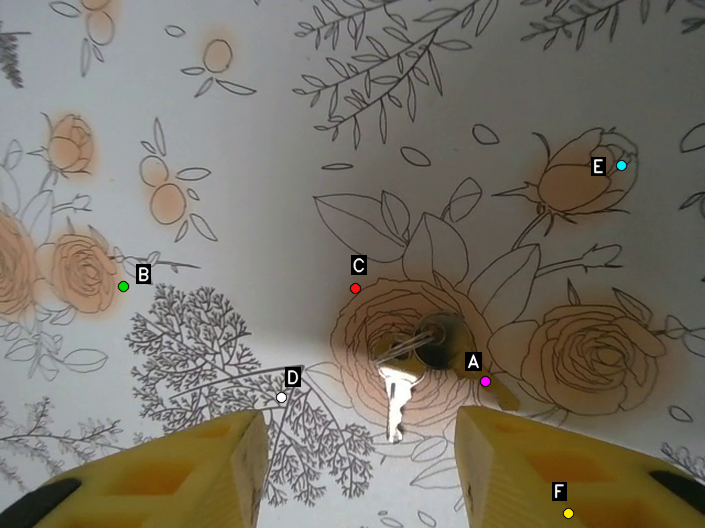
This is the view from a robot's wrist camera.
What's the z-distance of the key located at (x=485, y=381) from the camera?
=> Around 102mm
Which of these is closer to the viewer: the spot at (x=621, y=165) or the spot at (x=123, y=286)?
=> The spot at (x=621, y=165)
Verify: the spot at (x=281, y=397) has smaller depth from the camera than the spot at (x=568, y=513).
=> No
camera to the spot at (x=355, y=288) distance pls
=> Around 108mm
